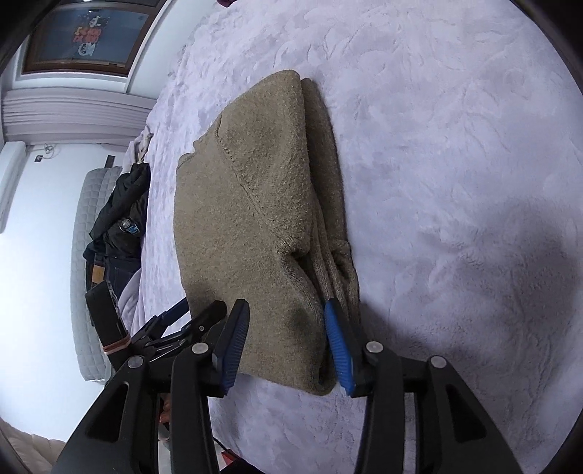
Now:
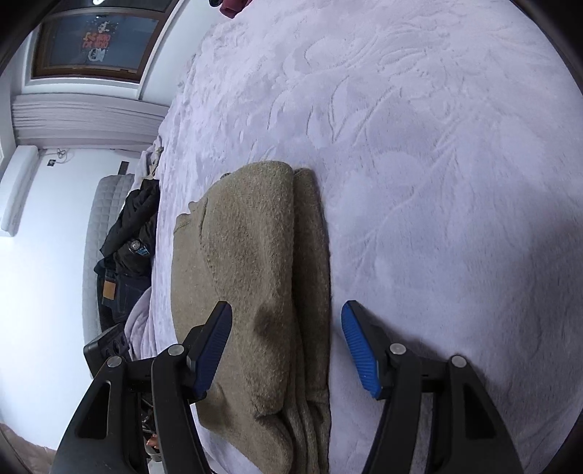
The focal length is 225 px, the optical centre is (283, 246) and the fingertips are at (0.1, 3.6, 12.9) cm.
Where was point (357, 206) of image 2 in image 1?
[349, 86]
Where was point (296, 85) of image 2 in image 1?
[296, 36]
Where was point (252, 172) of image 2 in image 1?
[267, 80]
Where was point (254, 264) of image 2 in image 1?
[272, 135]
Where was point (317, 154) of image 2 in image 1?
[316, 69]
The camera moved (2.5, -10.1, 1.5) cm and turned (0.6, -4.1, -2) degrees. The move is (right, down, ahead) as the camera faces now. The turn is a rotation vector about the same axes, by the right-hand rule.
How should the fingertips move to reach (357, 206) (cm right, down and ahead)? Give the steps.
In image 1: (349, 86)
Lens distortion: too large to triangulate
Depth: about 11.8 cm
Right of the camera: about 4.1 cm
Down from the camera: about -2.2 cm
From the fingertips = (right, down, depth) - fingertips = (4.1, -2.2, 11.8) - (0.1, 3.6, 12.9) = (4.0, -5.8, -1.1) cm
If I closed now, would that point be between the fingertips? no
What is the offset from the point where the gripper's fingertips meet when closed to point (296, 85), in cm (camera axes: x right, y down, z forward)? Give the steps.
In image 1: (296, 36)
Lens distortion: too large to triangulate
Depth: about 15.7 cm
Right of the camera: about 1.1 cm
Down from the camera: about -13.9 cm
From the fingertips = (right, down, depth) - fingertips = (1.1, -13.9, 15.7) - (0.1, 3.6, 12.9) = (1.0, -17.5, 2.8) cm
If I closed now, would that point be between the fingertips? no
